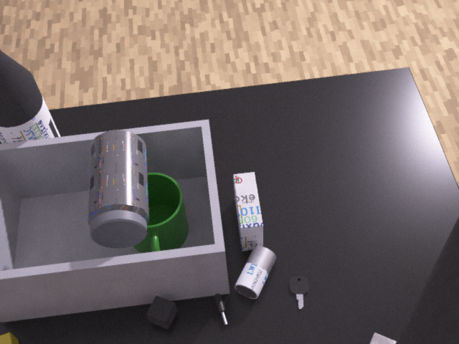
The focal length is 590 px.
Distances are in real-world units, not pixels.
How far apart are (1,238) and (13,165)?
10.2 centimetres

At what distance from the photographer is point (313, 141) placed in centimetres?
91.5

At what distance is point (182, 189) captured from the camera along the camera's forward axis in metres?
0.87

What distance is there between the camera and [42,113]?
0.79 metres

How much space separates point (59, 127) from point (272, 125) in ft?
1.13

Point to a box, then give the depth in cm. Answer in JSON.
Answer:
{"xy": [248, 211], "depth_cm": 77.3}

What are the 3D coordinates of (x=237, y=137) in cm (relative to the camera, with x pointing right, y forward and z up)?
(1.3, 92.7, 5.5)

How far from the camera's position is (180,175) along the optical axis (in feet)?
2.86

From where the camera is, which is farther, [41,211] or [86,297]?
[41,211]

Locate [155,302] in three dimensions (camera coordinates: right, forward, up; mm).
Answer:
(-93, 746, -165)

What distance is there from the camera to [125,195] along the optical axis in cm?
68.9

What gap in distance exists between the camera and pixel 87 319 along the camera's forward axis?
30.10 inches

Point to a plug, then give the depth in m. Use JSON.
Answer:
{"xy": [221, 307], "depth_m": 0.756}

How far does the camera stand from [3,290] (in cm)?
69.5

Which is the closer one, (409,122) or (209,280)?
(209,280)

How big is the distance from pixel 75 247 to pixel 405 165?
0.49 meters

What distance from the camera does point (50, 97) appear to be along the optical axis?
87.75 inches

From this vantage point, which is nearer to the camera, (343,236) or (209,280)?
(209,280)

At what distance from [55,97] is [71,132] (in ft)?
4.47
